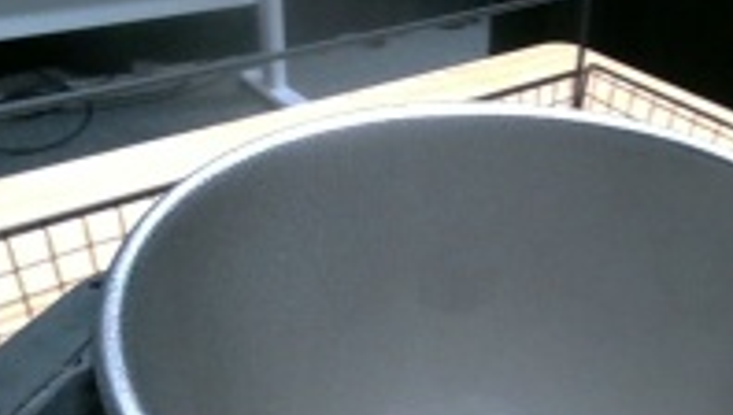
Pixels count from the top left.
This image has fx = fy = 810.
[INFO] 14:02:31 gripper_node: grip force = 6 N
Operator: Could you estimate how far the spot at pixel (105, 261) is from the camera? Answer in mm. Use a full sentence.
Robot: From the lens, the spot at pixel (105, 261) is about 403mm away.
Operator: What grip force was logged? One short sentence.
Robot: The logged grip force was 6 N.
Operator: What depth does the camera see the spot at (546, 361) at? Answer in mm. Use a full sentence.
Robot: In this image, the depth of the spot at (546, 361) is roughly 121mm.
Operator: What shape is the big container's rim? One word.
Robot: Round
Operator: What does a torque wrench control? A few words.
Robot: How tightly a bolt is turned
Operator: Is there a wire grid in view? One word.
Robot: Yes
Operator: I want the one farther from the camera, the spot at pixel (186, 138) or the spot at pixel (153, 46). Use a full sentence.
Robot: Of the spot at pixel (186, 138) and the spot at pixel (153, 46), the one sitting further away is the spot at pixel (153, 46).
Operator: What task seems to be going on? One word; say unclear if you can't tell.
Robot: Unclear
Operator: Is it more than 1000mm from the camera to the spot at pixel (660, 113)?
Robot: No
